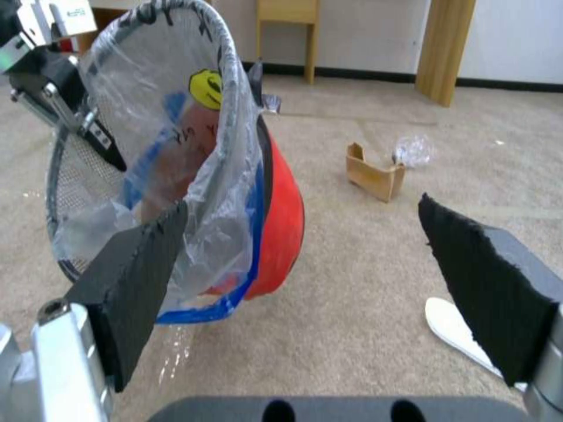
Prompt: What distance separates point x=349, y=252 from the camera?
Response: 60.0 cm

Prompt: I want to know how far point x=399, y=235 is from the camera.
Response: 65.5 cm

Prompt: Taking depth into account, what's the distance between point x=535, y=112 and point x=323, y=94?
Response: 117.4 cm

Prompt: Please report the distance between the lens and point x=394, y=373.
Response: 40.8 cm

Prompt: Let me check the distance from point x=399, y=235 to point x=349, y=252.
Response: 14.0 cm

Prompt: Relative to the camera, is point x=325, y=274 farther off than point x=535, y=112? Yes or no?
Response: no

